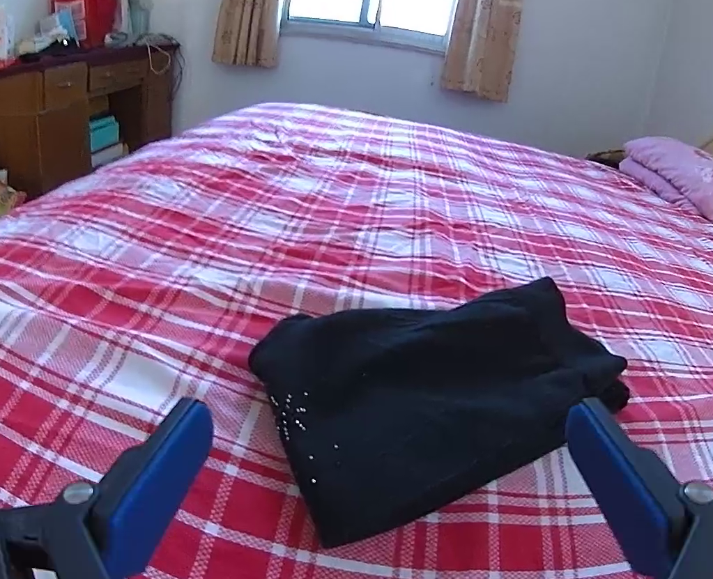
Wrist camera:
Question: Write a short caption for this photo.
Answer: Dark garment on a plaid bed

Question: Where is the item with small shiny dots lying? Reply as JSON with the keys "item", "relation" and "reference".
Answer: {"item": "black garment", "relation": "on", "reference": "bed"}

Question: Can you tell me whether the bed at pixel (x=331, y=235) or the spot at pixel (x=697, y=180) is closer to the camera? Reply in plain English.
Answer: The closer one is the bed.

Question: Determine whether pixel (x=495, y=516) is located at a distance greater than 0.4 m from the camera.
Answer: No.

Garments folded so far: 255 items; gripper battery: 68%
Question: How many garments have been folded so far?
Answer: 255 items

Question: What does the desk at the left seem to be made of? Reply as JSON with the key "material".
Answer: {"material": "wood"}

